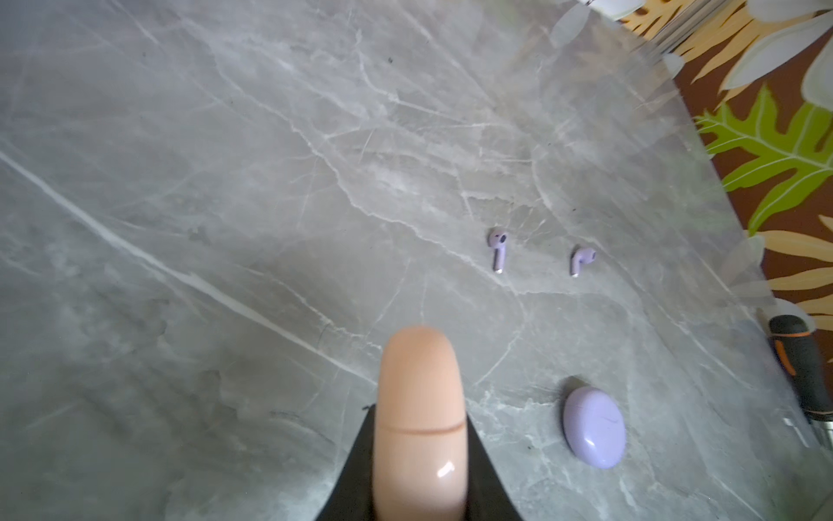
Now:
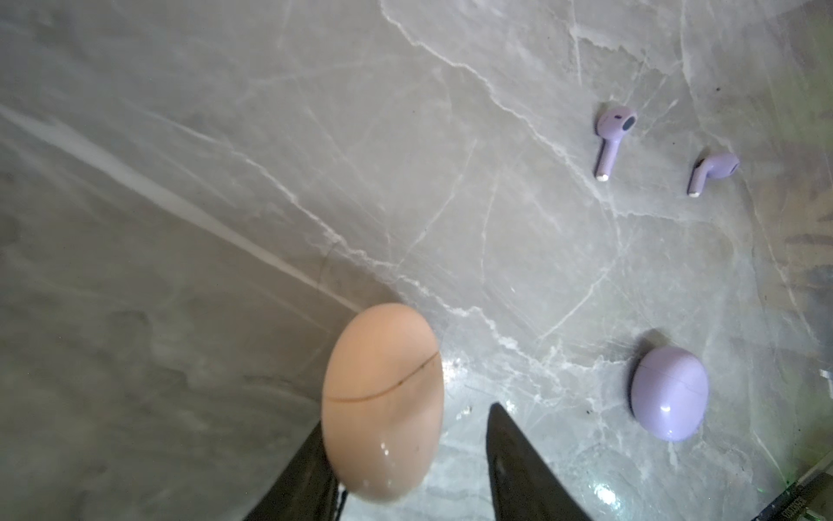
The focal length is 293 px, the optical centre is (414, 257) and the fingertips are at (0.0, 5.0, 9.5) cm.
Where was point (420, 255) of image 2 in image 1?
[380, 329]
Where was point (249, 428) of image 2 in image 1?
[271, 450]
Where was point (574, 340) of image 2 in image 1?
[503, 386]
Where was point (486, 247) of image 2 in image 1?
[424, 321]
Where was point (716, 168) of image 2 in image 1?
[584, 257]
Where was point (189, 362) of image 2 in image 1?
[239, 402]
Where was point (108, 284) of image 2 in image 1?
[202, 354]
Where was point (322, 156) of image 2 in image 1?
[319, 277]
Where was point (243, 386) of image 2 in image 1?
[269, 419]
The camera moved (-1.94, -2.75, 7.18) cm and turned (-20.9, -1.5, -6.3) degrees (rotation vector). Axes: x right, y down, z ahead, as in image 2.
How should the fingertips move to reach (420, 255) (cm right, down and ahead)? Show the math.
Match in image 1: (380, 329)
Lens distortion: small, but non-square pixels can throw off triangulation
Depth ≈ 11.4 cm
Right of the camera = (x − centre x) × depth / focal length = (420 − 414) × 11.4 / 293 = 0.2 cm
Down from the camera = (y − centre y) × depth / focal length = (255 − 257) × 11.4 / 293 = -0.1 cm
Offset = (right, down, depth) − fingertips = (0.2, -0.1, 11.4) − (0.0, 5.0, 9.5) = (0.2, -5.1, 1.9) cm
Between the fingers? no
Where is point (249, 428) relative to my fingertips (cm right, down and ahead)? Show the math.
Match in image 1: (271, 450)
Lens distortion: small
Without the rotation = (271, 450) rotated by (20.9, 1.5, 6.3) degrees = (287, 308)
Disparity in y = 308 − 428 = -120 px
Pixels from centre = 308 − 257 = 51 px
Depth = (focal length × move down − pixels from centre × move ahead) / disparity = (293 × (-2.75) − 51 × 7.18) / (-120) = (-805.75 − 366.18) / (-120) = -1171.93 / (-120) = 9.8 cm
Right of the camera ≈ -5.5 cm
Down from the camera ≈ 5.3 cm
Offset = (right, down, depth) − fingertips = (-5.5, 5.3, 9.8) − (0.0, 5.0, 9.5) = (-5.5, 0.3, 0.3) cm
Between the fingers? no
